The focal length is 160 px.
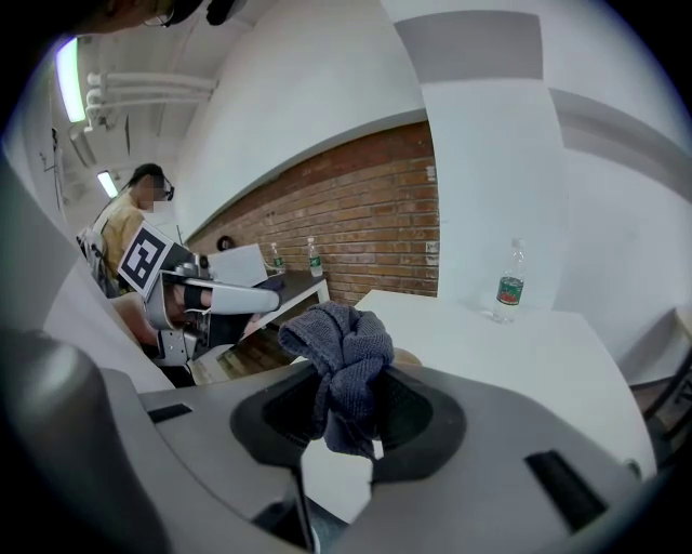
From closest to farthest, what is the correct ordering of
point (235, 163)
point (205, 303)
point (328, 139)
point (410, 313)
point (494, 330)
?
point (205, 303)
point (494, 330)
point (410, 313)
point (328, 139)
point (235, 163)

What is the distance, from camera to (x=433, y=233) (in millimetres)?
628

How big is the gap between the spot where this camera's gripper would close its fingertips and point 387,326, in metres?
0.355

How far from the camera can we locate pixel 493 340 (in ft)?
0.974

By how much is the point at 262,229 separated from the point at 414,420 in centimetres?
145.0

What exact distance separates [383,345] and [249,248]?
101.5cm

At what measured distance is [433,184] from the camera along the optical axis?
561mm

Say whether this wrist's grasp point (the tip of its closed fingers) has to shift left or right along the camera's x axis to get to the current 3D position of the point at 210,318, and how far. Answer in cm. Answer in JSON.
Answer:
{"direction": "left", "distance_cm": 15.7}

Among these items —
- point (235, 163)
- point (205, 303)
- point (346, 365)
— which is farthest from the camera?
point (235, 163)

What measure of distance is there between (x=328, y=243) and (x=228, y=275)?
59.7 centimetres

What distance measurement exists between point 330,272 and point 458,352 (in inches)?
31.43

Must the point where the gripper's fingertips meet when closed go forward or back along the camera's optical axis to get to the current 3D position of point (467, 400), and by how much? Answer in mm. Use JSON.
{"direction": "back", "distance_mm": 58}

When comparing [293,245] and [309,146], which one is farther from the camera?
[293,245]

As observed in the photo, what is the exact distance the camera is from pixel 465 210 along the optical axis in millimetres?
396

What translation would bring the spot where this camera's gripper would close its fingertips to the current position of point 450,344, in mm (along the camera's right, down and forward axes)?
(240, 101, 218)

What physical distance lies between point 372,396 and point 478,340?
37.6 cm

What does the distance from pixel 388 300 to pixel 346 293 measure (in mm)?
442

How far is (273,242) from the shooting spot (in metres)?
1.194

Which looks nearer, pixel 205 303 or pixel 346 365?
pixel 346 365

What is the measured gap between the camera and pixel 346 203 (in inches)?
30.80

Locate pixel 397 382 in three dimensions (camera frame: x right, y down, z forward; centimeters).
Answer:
(2.6, 5.7, 7.8)

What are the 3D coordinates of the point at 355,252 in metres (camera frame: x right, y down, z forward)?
(0.035, -0.131, 0.855)

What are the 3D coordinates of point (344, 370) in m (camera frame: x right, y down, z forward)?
(-0.002, 0.056, 0.091)

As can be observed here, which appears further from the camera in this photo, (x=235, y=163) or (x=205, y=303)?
(x=235, y=163)

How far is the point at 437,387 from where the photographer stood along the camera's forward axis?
64 mm

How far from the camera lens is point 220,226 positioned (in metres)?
1.679

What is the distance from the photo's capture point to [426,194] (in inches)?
23.16
